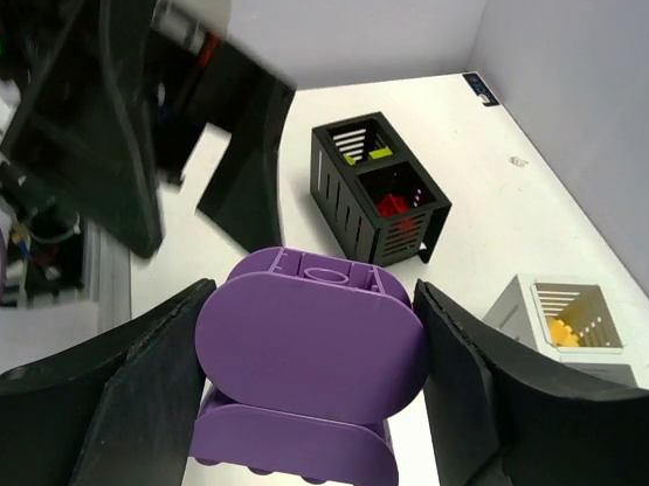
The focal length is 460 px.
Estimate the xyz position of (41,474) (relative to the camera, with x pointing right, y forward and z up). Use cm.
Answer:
(-3.9, 6.3, -3.2)

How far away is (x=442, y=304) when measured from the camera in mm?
123

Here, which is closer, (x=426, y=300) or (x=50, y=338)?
(x=426, y=300)

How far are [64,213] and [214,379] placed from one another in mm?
585

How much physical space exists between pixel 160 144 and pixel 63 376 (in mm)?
221

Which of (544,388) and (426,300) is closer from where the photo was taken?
(544,388)

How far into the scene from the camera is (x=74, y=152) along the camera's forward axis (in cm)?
20.1

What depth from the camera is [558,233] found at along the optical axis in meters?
0.705

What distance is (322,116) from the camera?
33.28 inches

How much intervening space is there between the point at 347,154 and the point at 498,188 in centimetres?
27.1

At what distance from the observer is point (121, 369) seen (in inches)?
3.26

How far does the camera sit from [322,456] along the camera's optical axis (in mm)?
126

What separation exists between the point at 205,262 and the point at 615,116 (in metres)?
0.627

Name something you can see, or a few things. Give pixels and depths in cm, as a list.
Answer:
- white box [570, 317]: 53.6 cm
- brick [311, 363]: 12.1 cm
- black box [377, 188]: 61.5 cm

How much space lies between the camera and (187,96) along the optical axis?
0.256m

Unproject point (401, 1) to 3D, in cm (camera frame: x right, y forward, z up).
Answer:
(14.4, 84.6, 45.1)

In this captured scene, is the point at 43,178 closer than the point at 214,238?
Yes

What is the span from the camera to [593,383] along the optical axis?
0.234 ft
